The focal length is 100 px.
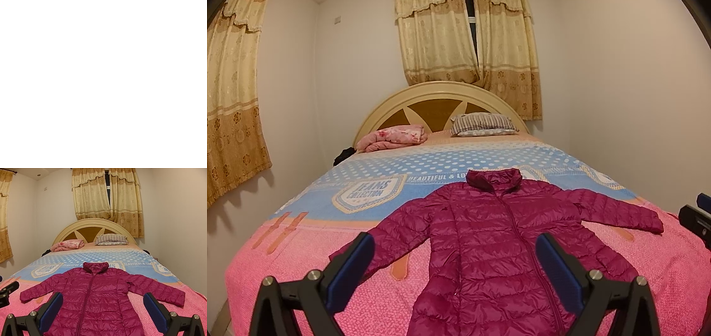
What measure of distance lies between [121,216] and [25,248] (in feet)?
7.443

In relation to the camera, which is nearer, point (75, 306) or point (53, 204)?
point (75, 306)

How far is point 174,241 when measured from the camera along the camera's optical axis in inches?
53.61

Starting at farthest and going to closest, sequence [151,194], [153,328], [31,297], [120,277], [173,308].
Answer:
1. [151,194]
2. [120,277]
3. [31,297]
4. [173,308]
5. [153,328]

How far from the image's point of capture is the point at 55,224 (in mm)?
2049

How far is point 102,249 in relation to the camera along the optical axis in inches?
55.81

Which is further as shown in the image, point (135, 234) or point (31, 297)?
point (135, 234)

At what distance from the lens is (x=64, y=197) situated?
1910 mm

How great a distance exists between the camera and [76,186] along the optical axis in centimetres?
179.3

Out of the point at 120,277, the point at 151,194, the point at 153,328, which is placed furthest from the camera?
the point at 151,194

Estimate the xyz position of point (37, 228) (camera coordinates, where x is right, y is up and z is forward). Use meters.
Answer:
(-1.716, 0.688, 2.060)

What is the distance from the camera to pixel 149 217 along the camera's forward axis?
6.295 feet

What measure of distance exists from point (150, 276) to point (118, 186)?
2044 mm

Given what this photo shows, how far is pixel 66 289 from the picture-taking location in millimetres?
477

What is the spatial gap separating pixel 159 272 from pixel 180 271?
1.009m

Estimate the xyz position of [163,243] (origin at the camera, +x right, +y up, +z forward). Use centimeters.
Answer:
(127.0, 22.0, 177.4)

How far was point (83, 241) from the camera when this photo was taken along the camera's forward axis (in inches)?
80.60

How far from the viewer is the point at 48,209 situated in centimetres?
196.6

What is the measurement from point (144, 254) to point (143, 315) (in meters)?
0.935

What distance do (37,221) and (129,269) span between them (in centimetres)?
253.3

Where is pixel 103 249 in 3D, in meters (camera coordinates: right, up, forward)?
(-0.001, 0.038, 1.439)

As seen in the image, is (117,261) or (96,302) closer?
(96,302)

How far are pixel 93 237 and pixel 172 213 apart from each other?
1663 mm
